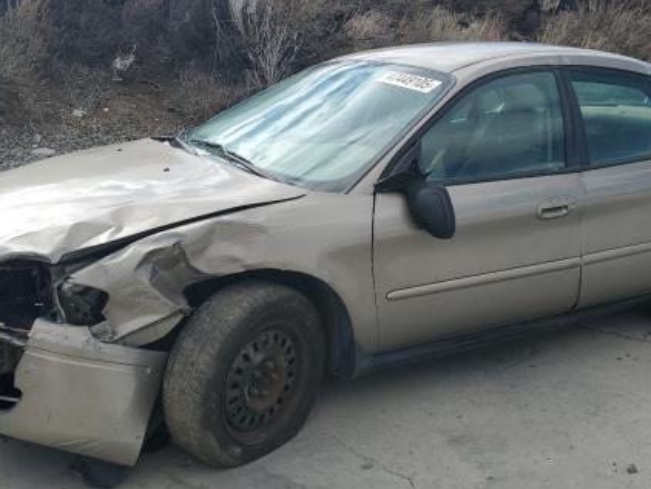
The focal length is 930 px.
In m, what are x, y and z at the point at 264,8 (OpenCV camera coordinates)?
(-0.76, -2.93, 11.52)

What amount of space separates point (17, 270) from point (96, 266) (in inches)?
19.0

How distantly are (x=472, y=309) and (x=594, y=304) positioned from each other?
0.91m

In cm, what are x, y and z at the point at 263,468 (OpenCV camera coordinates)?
(-25, 90, 380)

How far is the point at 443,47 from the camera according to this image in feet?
16.2

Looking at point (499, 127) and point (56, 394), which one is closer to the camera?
point (56, 394)

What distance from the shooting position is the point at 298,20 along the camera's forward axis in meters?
11.6

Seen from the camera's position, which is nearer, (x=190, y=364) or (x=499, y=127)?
(x=190, y=364)

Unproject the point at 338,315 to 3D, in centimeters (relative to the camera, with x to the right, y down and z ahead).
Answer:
(6, 30, 398)

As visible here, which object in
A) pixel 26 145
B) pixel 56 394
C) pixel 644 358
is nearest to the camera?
pixel 56 394

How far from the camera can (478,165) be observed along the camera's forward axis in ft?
14.3

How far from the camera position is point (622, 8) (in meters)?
16.5

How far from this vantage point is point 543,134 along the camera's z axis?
4.63m

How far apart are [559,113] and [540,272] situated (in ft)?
2.73

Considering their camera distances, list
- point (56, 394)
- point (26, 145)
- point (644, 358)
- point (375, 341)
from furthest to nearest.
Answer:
point (26, 145), point (644, 358), point (375, 341), point (56, 394)

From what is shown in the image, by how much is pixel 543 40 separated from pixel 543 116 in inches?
435

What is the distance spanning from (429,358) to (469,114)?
116 centimetres

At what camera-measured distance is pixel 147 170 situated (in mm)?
4206

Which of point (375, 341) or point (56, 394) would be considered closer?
point (56, 394)

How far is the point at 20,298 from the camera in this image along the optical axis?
3689 millimetres

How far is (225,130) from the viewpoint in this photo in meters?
4.75

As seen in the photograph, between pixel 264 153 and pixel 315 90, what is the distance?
60 cm

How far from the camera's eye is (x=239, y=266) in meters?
3.64
